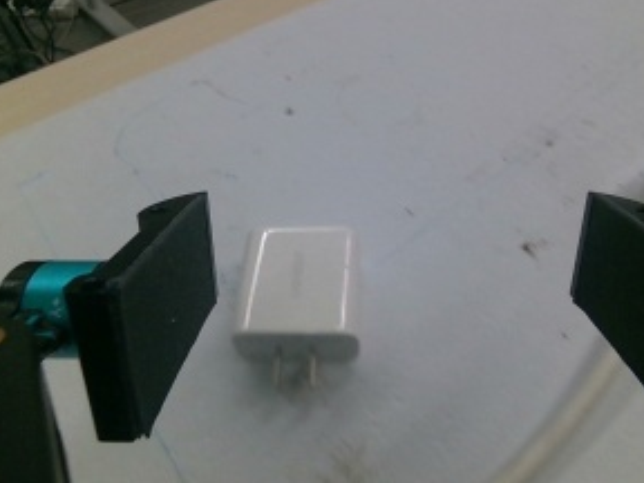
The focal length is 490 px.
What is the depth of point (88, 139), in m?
0.28
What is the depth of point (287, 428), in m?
0.18
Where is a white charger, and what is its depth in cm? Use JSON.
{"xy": [296, 318], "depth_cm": 17.4}
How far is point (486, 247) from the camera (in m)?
0.23
